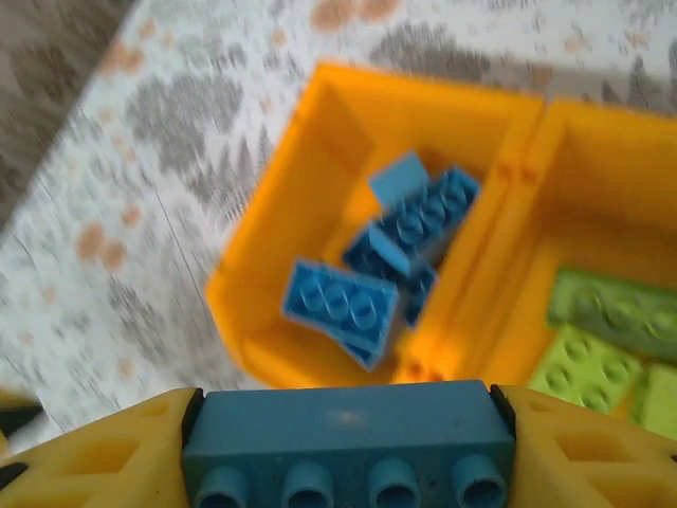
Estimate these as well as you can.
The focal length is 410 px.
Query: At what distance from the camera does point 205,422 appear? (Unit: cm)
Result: Roughly 7.5 centimeters.
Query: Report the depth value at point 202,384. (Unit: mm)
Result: I'd estimate 298 millimeters.
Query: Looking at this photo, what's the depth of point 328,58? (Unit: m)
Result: 0.326 meters or so.
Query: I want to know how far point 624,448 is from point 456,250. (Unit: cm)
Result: Roughly 10.9 centimeters.
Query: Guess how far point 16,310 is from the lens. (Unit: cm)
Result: Around 41.5 centimeters.
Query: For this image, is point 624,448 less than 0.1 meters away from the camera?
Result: yep
